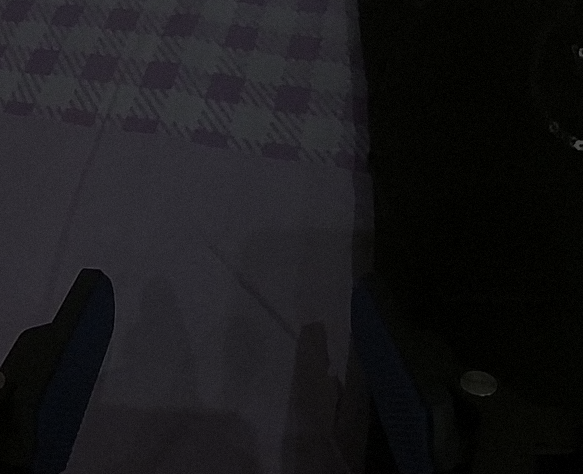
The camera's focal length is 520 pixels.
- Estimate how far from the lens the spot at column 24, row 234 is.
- 6.0 inches.
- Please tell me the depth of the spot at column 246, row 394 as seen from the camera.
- 5.8 inches.
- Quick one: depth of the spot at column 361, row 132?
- 7.3 inches.
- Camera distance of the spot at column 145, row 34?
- 7.3 inches.
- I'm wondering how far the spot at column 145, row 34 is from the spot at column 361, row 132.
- 3.6 inches.
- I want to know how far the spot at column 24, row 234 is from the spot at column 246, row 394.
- 3.4 inches.
